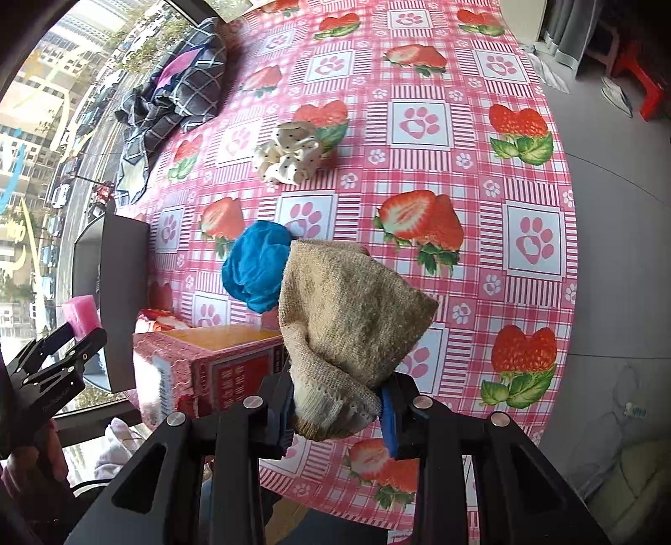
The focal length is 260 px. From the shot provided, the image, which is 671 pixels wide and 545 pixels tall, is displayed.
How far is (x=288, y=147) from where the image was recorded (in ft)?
0.735

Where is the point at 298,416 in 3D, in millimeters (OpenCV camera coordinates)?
(-14, 46, 82)

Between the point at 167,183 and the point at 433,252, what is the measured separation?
0.426m

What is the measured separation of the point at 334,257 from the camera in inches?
3.65

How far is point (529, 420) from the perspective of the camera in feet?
0.603

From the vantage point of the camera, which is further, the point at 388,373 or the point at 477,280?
the point at 477,280

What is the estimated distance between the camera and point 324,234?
258 millimetres

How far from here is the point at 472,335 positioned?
213 mm

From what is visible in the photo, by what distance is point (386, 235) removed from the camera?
0.240 m

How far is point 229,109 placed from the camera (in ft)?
1.038

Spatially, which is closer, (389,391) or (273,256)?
(389,391)

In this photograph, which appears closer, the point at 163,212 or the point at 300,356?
the point at 300,356

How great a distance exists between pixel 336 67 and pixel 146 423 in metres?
0.457

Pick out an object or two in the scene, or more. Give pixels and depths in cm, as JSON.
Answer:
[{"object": "cloth", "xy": [256, 264], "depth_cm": 22.1}, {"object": "beige knitted sock", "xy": [348, 323], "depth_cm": 8.7}, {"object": "scrunchie", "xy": [289, 155], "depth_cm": 23.1}]

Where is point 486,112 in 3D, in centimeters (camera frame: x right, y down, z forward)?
(16.8, -19.7, 20.8)

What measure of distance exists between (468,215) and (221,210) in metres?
0.290

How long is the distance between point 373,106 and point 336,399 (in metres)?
0.303

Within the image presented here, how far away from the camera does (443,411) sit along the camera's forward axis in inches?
2.82
